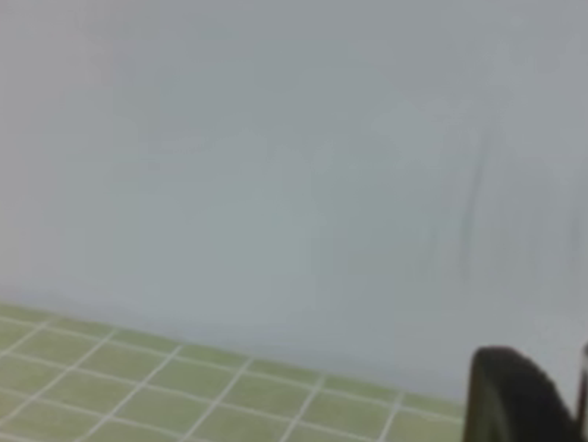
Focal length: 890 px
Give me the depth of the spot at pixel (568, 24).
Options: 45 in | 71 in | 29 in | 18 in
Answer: 18 in
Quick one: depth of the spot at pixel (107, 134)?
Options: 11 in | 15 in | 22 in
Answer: 22 in
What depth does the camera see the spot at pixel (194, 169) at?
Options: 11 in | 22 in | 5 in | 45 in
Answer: 22 in
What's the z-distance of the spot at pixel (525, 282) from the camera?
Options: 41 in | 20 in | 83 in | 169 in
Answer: 20 in
